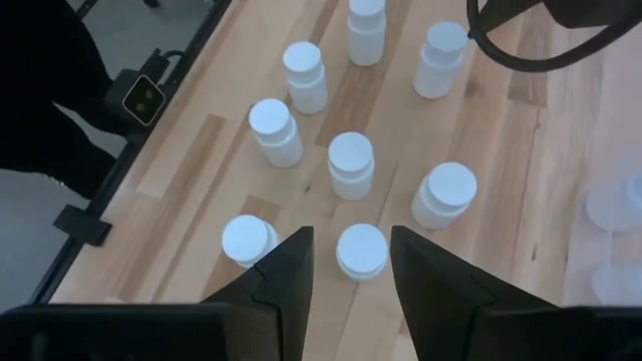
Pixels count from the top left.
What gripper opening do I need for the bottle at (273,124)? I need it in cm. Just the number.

3.8

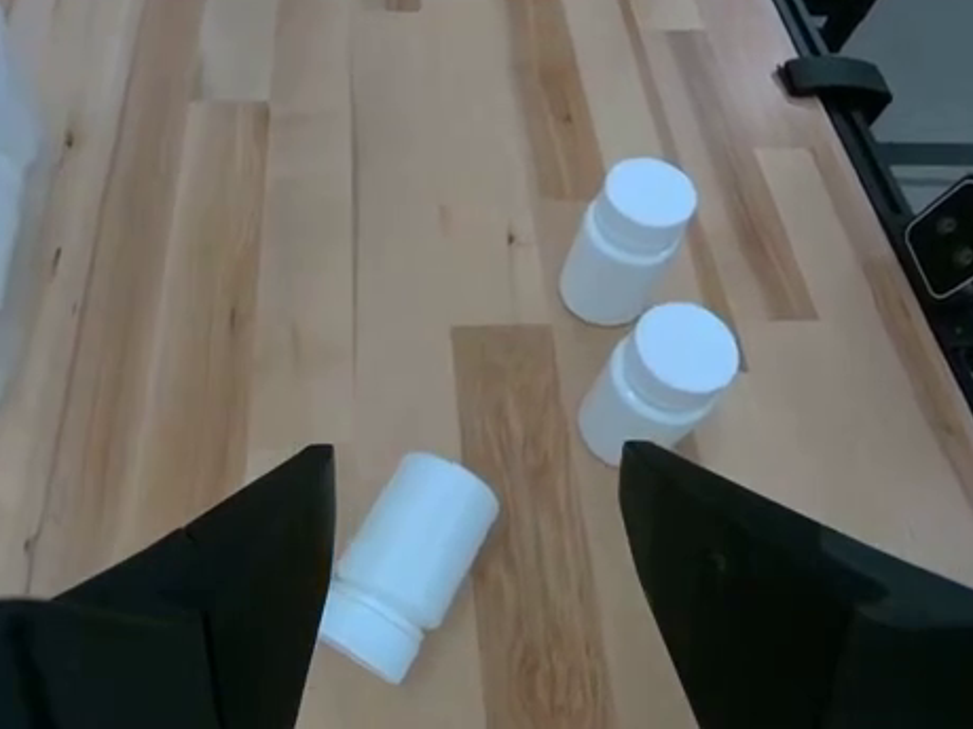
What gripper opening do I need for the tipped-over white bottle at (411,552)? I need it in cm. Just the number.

3.7

